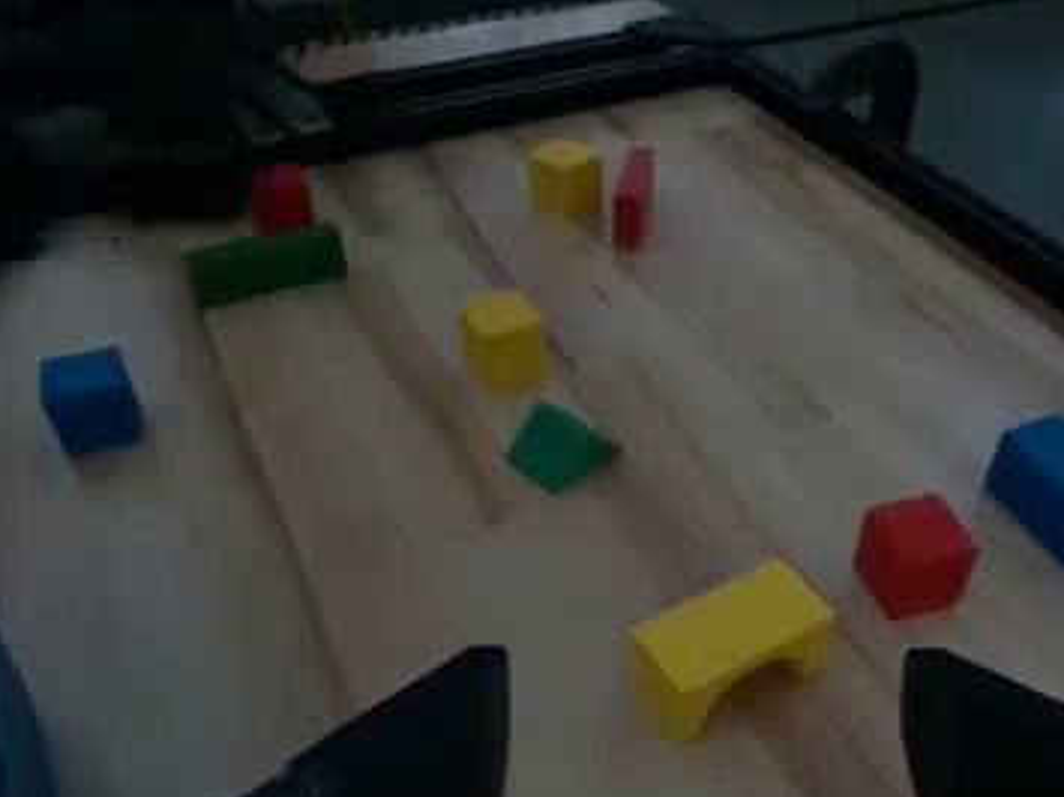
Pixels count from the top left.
Give your best guess for how wide the green block located at (561, 450) is. Reply in plain English.

Looks like 3.4 cm.

Ignore everything else; how wide is the blue cube located at (88, 397)? Reply in plain English.

The blue cube located at (88, 397): about 3.4 cm.

Can I get the width of the red block located at (915, 540)? Reply in plain English.

Probably around 4.2 cm.

At what distance from the camera does the red block located at (915, 540) appear? Reply in plain English.

About 34.0 cm from the camera.

